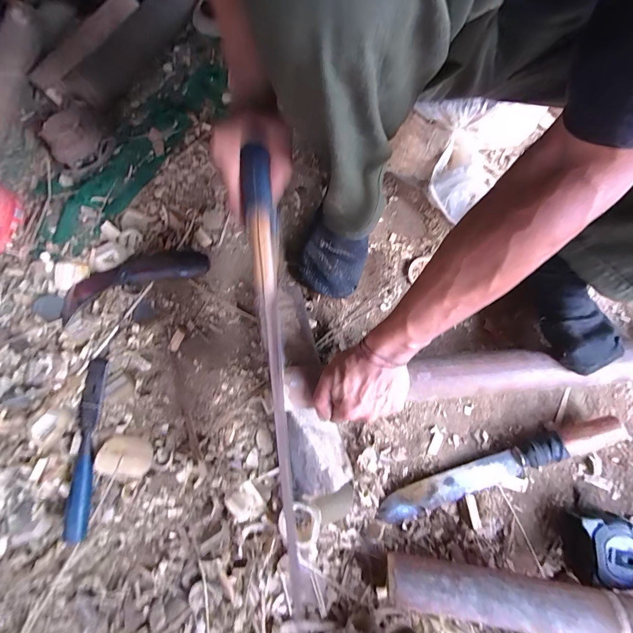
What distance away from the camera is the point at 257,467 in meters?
0.453

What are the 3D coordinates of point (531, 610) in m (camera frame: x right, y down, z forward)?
(0.241, 0.331, 0.374)

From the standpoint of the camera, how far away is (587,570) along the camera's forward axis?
1.357 feet

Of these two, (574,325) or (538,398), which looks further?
(538,398)

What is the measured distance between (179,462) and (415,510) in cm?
32.9

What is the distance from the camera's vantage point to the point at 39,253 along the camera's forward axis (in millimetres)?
495

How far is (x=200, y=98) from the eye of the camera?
55.3 cm

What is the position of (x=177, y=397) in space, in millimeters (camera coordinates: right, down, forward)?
(-201, 116, 480)

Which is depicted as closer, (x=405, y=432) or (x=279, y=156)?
(x=279, y=156)

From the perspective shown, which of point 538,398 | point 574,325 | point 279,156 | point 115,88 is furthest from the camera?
point 115,88

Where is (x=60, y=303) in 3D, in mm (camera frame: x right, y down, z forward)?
(-376, -18, 489)

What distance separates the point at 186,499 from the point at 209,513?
0.037 m

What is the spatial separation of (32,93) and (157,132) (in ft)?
0.816

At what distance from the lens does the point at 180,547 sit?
437 mm

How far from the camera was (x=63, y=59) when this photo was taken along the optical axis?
542mm

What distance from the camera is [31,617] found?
1.363 feet

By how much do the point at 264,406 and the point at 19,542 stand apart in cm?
34.9

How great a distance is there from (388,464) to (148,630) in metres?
0.366

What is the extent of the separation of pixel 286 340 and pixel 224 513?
0.811 ft

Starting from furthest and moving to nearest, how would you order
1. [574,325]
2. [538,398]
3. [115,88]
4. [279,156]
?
[115,88], [538,398], [574,325], [279,156]

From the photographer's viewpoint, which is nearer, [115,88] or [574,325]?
[574,325]

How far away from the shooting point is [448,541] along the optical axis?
449 mm

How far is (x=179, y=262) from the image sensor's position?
493mm
